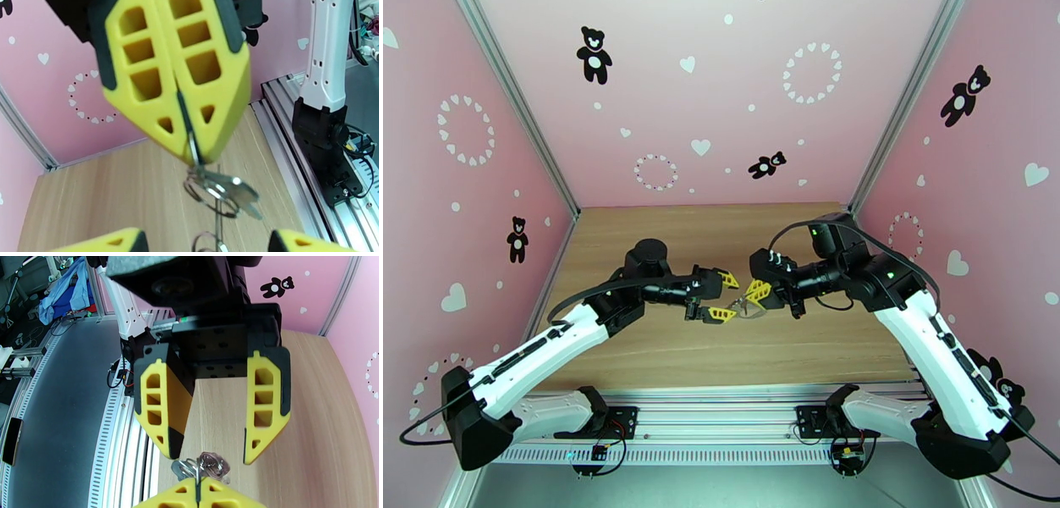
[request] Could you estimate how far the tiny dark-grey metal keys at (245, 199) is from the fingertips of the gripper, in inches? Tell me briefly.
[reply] Roughly 0.8 in.
